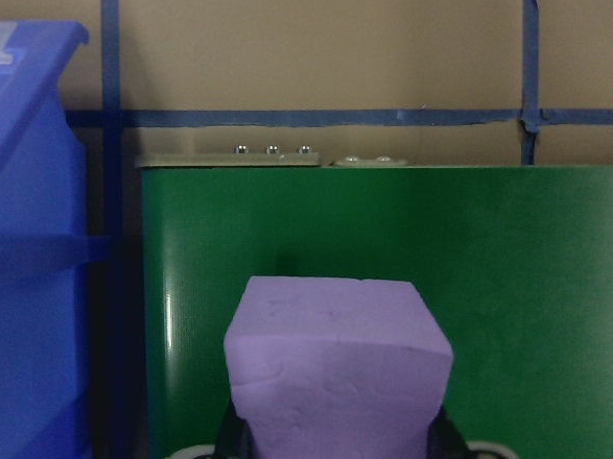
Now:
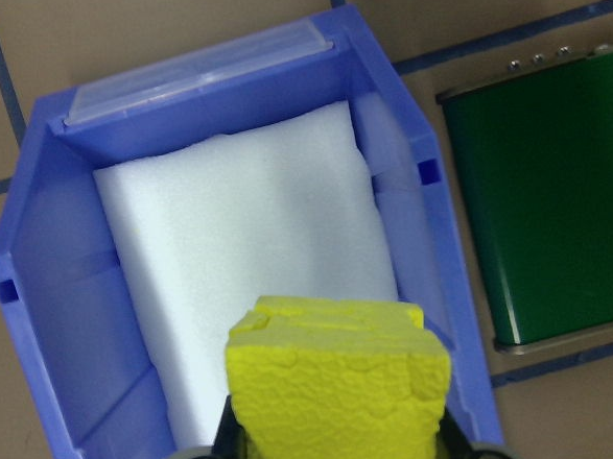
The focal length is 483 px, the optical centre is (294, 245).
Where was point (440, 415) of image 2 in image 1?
on the gripper
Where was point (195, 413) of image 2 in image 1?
out of view
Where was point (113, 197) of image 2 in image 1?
out of view
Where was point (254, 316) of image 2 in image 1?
moved
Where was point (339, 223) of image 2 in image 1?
hidden
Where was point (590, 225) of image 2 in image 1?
hidden
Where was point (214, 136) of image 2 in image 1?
out of view
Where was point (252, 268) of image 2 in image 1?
out of view
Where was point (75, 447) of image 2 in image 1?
out of view
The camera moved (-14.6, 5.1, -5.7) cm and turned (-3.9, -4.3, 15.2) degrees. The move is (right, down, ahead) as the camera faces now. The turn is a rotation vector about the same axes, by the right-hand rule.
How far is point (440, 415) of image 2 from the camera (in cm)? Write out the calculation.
Match in image 1: it moves with the camera, so can't triangulate
Estimated depth ≈ 12.6 cm
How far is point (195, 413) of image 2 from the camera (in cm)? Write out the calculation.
Match in image 1: out of view, so can't triangulate
Estimated depth ≈ 32.8 cm
